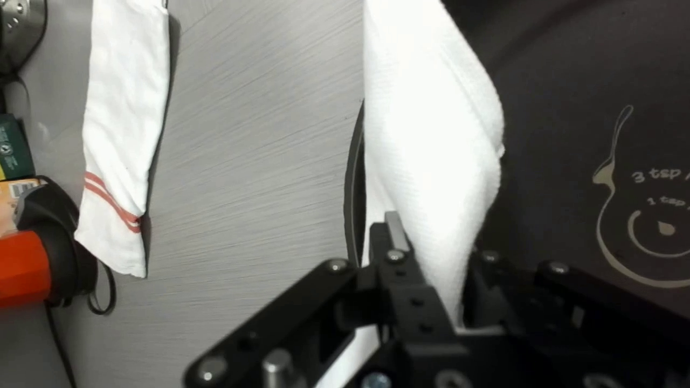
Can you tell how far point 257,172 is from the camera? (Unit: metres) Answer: 0.375 m.
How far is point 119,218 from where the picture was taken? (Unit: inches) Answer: 19.1 in.
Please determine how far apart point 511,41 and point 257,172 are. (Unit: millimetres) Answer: 241 mm.
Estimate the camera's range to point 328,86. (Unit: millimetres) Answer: 314 mm.
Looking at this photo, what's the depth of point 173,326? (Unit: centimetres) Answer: 50.3 cm.
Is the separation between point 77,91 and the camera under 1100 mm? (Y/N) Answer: Y.
